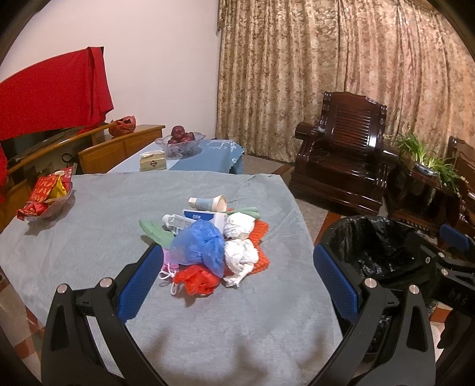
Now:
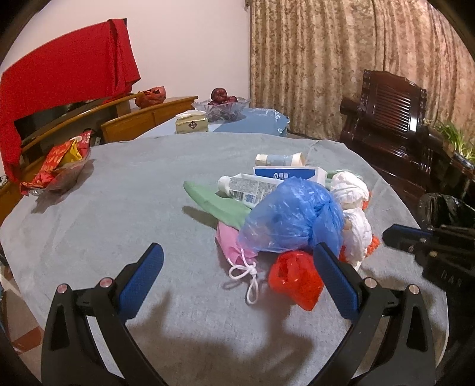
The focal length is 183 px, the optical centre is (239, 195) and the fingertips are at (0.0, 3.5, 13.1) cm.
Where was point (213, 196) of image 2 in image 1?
[158, 229]
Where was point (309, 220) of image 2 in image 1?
[201, 248]
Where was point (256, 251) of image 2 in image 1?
[177, 264]
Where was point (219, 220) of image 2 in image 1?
[160, 245]
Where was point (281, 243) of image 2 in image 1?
[187, 260]
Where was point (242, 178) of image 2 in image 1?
[175, 218]
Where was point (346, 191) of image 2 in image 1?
[231, 230]
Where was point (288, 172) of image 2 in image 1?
[200, 215]
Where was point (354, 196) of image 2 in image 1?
[236, 233]
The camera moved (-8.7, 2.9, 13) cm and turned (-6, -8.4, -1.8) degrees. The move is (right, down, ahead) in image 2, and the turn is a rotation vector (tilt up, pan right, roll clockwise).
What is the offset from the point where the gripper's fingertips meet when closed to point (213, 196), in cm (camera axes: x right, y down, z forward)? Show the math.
In image 1: (158, 229)
Lens distortion: too large to triangulate
Depth ≈ 24.6 cm
Right of the camera = (x - centre x) · depth / focal length = (213 - 239) · 24.6 / 183 = -3.5 cm
Down from the camera = (y - centre y) · depth / focal length = (196 - 195) · 24.6 / 183 = 0.1 cm
Offset = (right, down, depth) - fingertips = (-3.5, 0.1, 24.6) - (0.0, 3.5, 13.1) = (-3.5, -3.4, 11.5) cm
Between the fingers? no
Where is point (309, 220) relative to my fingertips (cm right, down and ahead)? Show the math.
In image 1: (201, 248)
Lens distortion: too large to triangulate
Depth ≈ 16.1 cm
Right of the camera ≈ 6.6 cm
Down from the camera ≈ 2.4 cm
Offset = (right, down, depth) - fingertips = (6.6, 2.4, 16.1) - (0.0, 3.5, 13.1) = (6.6, -1.1, 3.0) cm
Between the fingers? no
